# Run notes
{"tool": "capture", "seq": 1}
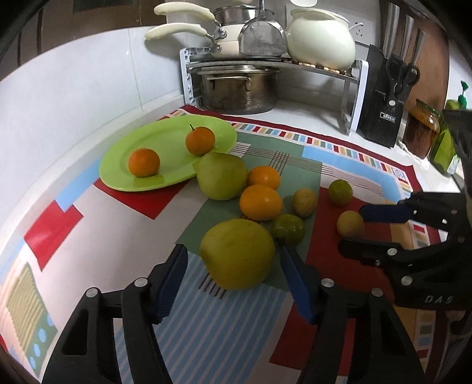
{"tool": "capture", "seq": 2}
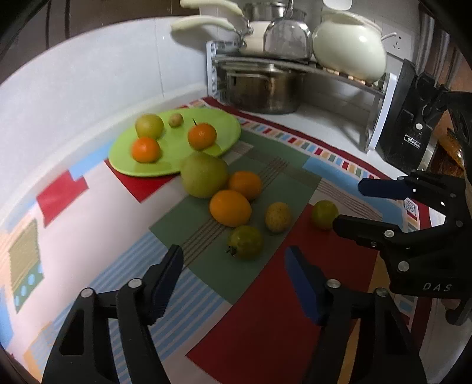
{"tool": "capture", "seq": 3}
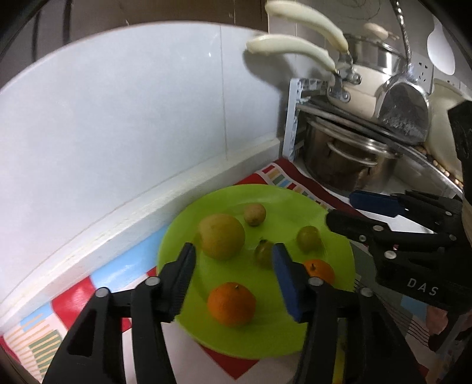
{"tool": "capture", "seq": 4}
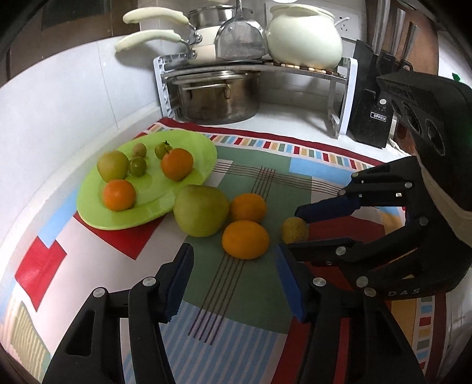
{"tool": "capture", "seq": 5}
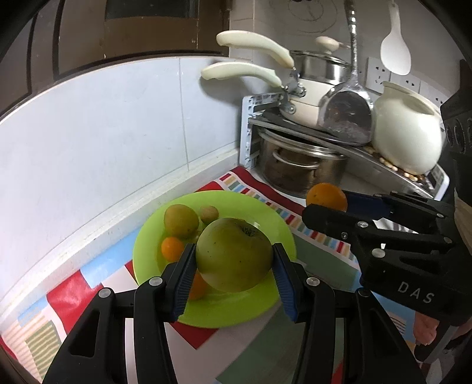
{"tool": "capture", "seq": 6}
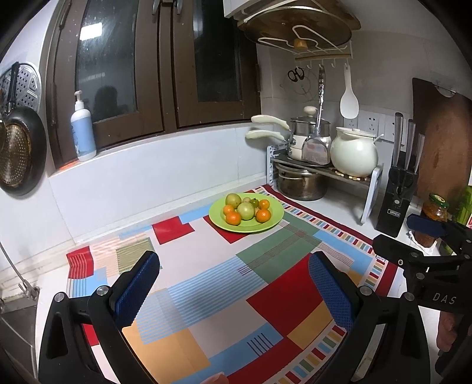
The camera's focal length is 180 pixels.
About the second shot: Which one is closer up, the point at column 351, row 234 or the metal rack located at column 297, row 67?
The point at column 351, row 234 is closest.
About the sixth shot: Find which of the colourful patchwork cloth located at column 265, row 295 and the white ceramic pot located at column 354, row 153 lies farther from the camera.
It would be the white ceramic pot.
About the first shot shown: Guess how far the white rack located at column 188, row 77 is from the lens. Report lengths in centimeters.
Its depth is about 35.6 centimetres.
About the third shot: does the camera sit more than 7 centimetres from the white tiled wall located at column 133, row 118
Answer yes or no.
Yes.
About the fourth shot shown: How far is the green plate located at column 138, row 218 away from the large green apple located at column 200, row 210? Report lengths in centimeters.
Straight line: 7.3 centimetres.
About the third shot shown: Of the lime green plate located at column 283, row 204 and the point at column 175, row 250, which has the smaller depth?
I'd say the point at column 175, row 250.
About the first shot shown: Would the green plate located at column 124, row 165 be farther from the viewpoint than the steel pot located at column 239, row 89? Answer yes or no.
No.
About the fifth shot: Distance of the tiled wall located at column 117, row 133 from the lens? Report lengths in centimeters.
The tiled wall located at column 117, row 133 sits about 18.6 centimetres away.
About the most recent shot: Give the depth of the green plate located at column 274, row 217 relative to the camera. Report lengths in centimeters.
I'd estimate 50.2 centimetres.
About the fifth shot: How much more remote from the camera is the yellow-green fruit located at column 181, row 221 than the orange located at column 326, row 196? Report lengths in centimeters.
Just about 11.1 centimetres.
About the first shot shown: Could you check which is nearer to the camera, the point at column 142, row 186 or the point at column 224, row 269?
I'd say the point at column 224, row 269.
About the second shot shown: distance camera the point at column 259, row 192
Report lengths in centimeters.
Approximately 18.4 centimetres.
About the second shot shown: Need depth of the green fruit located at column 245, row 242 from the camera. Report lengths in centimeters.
13.6 centimetres or so.
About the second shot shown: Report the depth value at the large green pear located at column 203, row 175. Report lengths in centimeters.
I'd say 16.6 centimetres.
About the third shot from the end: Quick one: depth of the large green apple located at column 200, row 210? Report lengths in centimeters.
I'd say 14.2 centimetres.
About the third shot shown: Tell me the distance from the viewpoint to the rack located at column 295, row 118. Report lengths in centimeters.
Close to 27.8 centimetres.
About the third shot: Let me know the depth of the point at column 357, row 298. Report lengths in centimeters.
The depth is 6.0 centimetres.
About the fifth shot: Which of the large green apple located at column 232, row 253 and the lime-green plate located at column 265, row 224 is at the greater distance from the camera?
The lime-green plate, I'd say.
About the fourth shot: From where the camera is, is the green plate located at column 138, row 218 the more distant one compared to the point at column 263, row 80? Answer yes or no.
No.
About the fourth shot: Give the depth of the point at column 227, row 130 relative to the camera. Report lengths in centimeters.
Depth: 33.5 centimetres.
